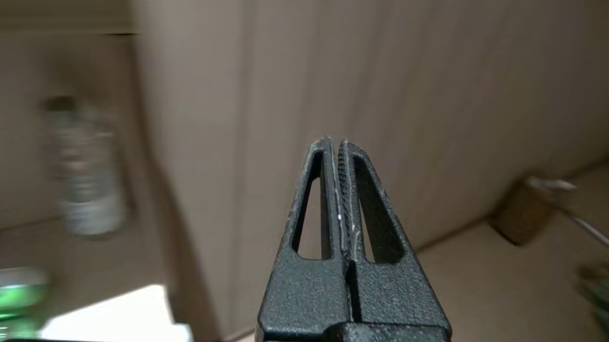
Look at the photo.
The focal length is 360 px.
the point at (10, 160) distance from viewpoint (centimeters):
41
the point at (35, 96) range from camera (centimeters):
39
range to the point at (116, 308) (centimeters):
42
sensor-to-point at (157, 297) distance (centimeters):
44
